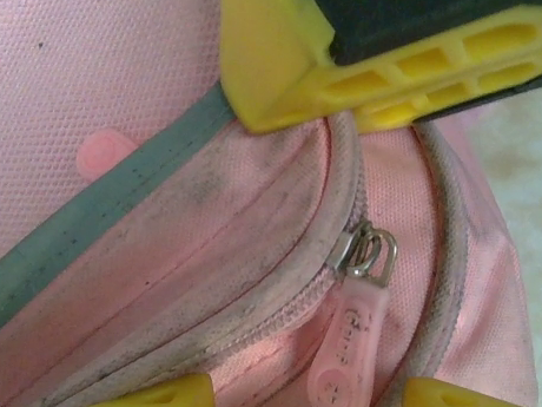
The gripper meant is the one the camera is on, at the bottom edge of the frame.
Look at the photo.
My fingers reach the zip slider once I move 0.7 cm right, 0.3 cm up and 0.4 cm forward.
